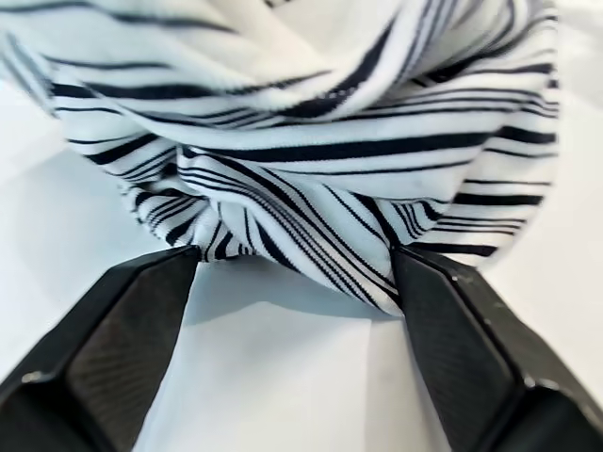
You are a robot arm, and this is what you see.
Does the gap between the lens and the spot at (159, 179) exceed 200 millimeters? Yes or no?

no

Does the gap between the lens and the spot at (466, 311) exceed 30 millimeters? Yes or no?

yes

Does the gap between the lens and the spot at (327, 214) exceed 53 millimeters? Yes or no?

yes

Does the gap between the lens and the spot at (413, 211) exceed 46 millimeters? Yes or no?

yes

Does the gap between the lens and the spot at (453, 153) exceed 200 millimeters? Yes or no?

no

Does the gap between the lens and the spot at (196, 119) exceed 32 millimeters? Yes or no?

yes

